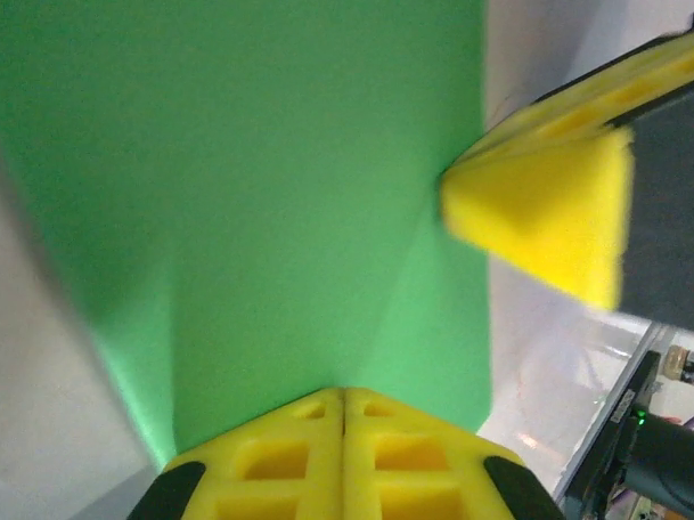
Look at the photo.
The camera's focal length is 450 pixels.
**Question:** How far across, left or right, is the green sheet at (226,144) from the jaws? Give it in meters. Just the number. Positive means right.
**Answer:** -0.017

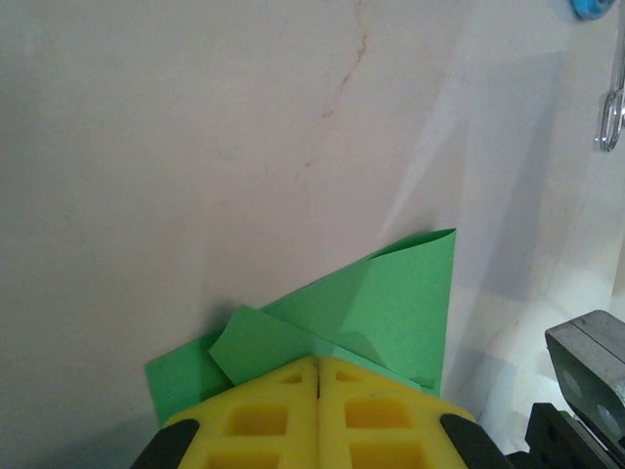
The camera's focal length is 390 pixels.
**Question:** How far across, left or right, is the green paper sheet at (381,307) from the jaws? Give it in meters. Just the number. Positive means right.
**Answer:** 0.017

